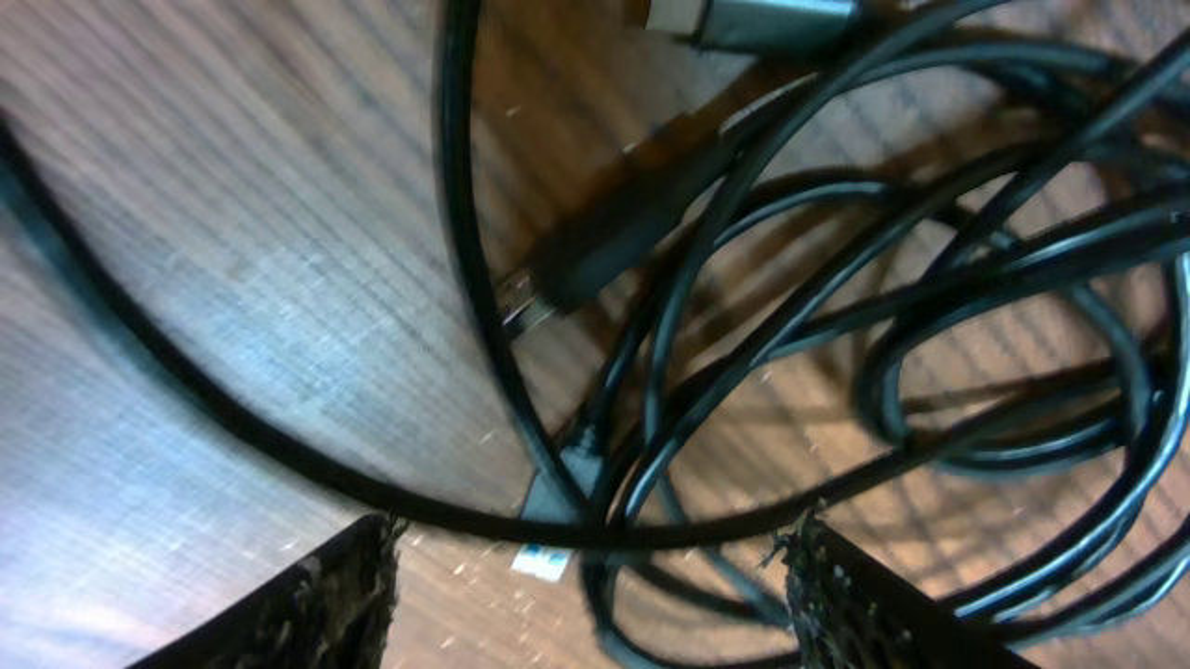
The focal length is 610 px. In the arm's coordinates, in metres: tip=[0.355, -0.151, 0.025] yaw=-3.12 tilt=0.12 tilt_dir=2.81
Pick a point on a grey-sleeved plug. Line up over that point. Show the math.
Grey-sleeved plug: at (794, 28)
Where the gripper would land: (574, 424)
Gap right in the picture ~ 0.032 m
Gap up in the picture ~ 0.072 m
Picture right, in the arm's axes = (cos(yaw), sin(yaw)) = (cos(-3.12), sin(-3.12)) = (-1.000, -0.022)
Picture up, in the arm's axes = (-sin(yaw), cos(yaw)) = (0.022, -1.000)
Move = gap right * picture right + gap up * picture up = 0.032 * (-1.000, -0.022) + 0.072 * (0.022, -1.000) = (-0.030, -0.073) m
Target = tip + move = (0.355, -0.151) + (-0.030, -0.073) = (0.325, -0.224) m
Length of the move = sqrt((-0.030)**2 + (-0.073)**2) = 0.079 m
Lined up before the move (within 0.02 m)? 0.079 >= 0.02, so no
